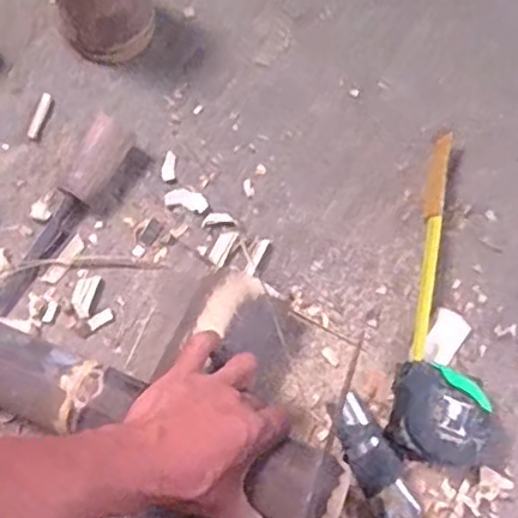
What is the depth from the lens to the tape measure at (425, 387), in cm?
60.4
